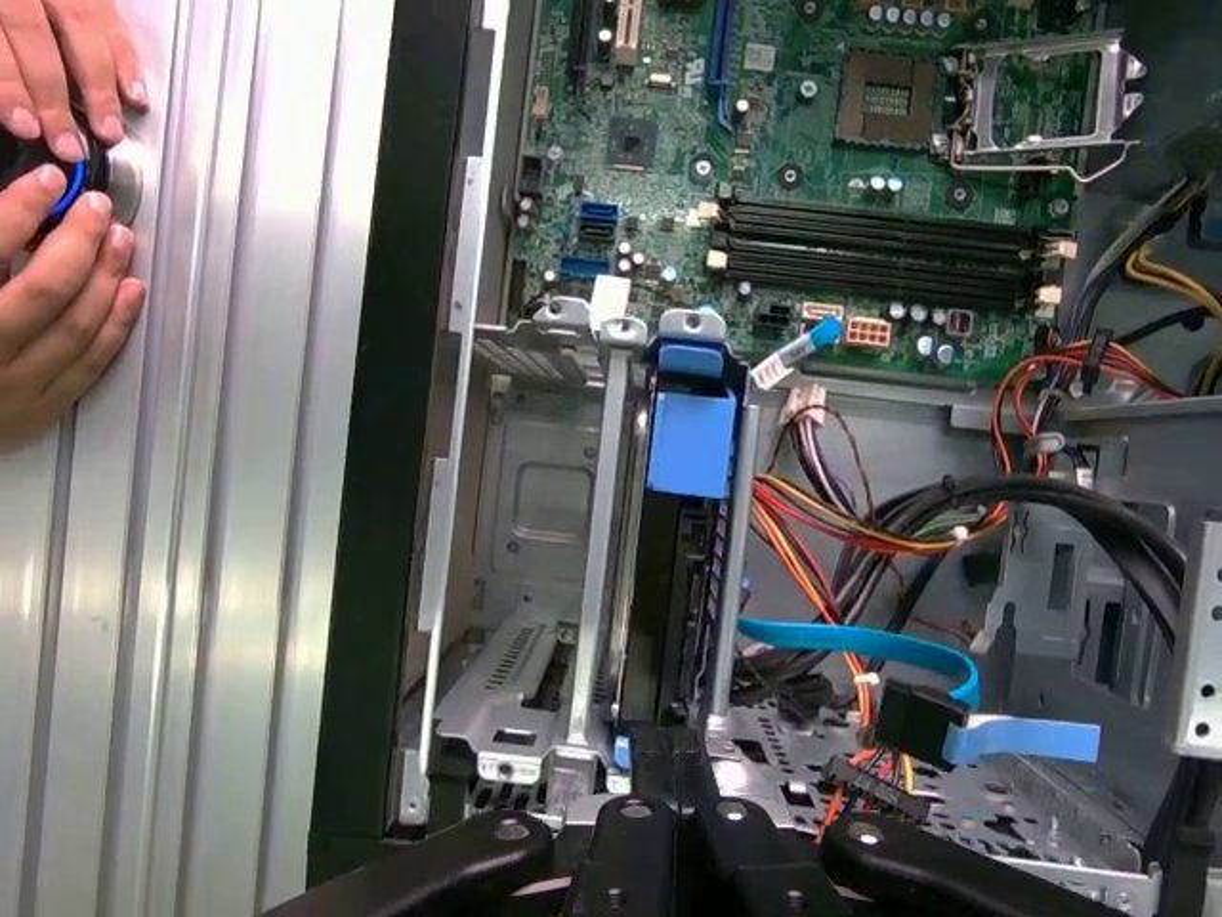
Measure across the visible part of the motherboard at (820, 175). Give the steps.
True span: about 24.3 cm
Opposite edges: (523, 150), (1073, 197)
Span in pixels = sqrt((1073 - 523)^2 + (197 - 150)^2) = 552 px
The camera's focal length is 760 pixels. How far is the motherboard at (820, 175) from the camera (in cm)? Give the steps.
Distance = focal length * true span / span in pixels = 760 * 24.3 / 552 = 33.5 cm
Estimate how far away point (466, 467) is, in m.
0.324
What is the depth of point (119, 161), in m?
0.356
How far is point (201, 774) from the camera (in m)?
0.370
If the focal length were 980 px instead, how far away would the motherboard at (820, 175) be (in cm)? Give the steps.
Distance = focal length * true span / span in pixels = 980 * 24.3 / 552 = 43.1 cm
